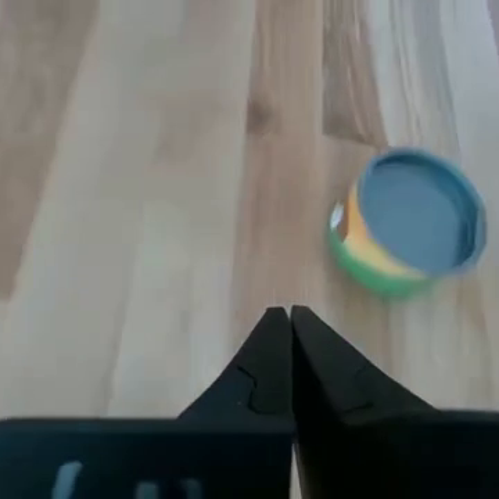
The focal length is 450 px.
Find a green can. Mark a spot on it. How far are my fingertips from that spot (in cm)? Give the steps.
Where the fingertips would meet: pixel (283, 329), depth ≈ 10.9 cm
Green can: pixel (406, 228), depth ≈ 19.7 cm
Ahead = object depth − fingertip depth = 19.7 − 10.9 = 8.8 cm
Right of the fingertips ≈ 6.3 cm
Down from the fingertips ≈ -3.0 cm
Distance = √(ahead² + right² + down²) = √(8.8² + 6.3² + (-3.0)²) = 11.2 cm
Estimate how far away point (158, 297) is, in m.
0.184
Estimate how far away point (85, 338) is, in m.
0.171
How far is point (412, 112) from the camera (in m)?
0.262
